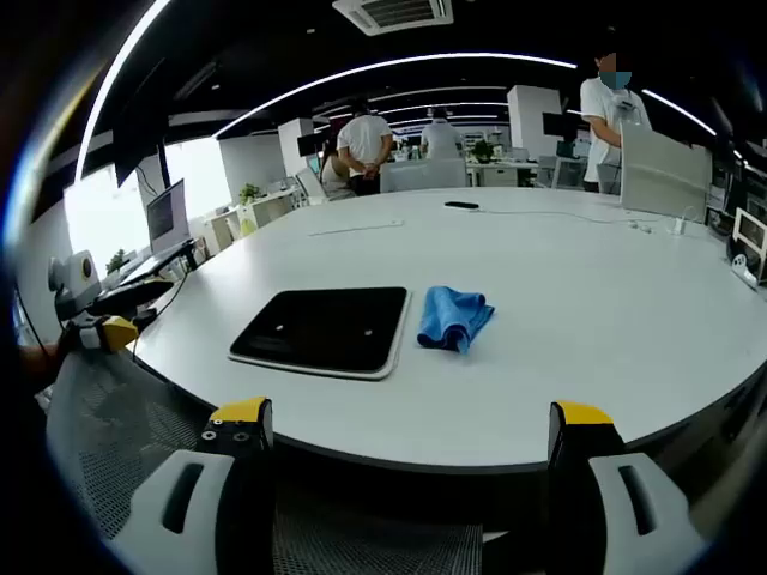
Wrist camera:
(1) Tell me the width of the crumpled blue cleaning cloth in the real world.
(A) 14 centimetres
(B) 7 centimetres
Solution: B
(2) From the camera, how far is the white table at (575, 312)?
(A) 25 centimetres
(B) 16 centimetres
Solution: A
